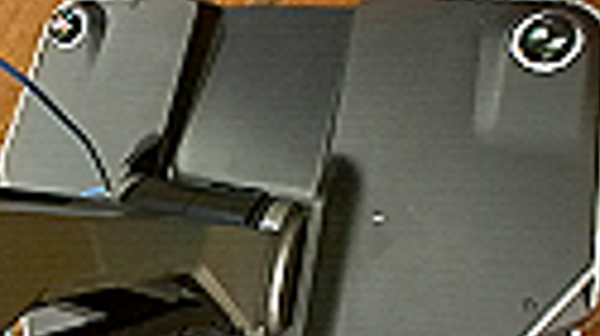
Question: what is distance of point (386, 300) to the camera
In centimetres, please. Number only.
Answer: 38.1

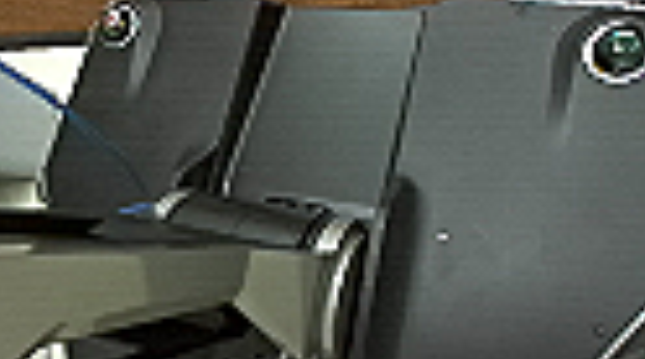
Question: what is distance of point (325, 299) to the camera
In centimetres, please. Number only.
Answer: 33.8

